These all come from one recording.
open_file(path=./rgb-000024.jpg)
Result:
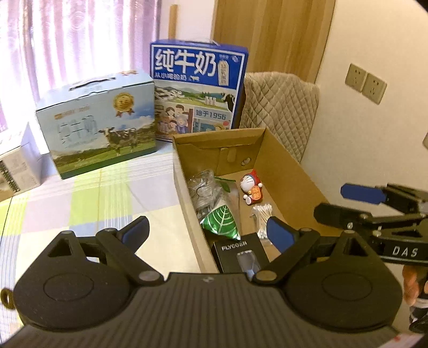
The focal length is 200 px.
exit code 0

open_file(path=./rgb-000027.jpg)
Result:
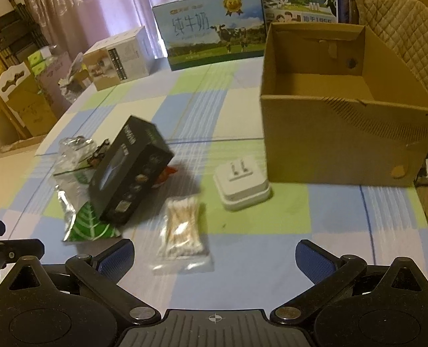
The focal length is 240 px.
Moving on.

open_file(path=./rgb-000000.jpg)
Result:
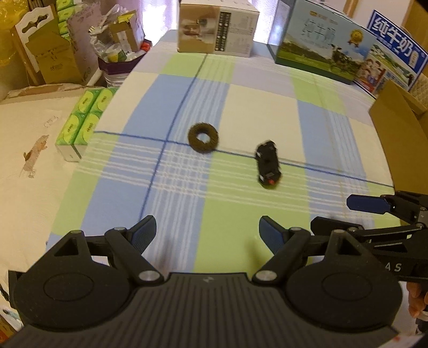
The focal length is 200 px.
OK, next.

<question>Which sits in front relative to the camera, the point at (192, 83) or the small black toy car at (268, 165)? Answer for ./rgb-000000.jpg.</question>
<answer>The small black toy car at (268, 165)</answer>
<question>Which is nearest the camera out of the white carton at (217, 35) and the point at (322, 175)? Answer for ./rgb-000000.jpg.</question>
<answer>The point at (322, 175)</answer>
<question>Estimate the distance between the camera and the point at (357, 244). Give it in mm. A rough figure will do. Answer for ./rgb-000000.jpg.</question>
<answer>70 millimetres</answer>
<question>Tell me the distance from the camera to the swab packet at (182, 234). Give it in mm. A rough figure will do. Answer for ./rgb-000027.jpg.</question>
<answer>284 millimetres</answer>
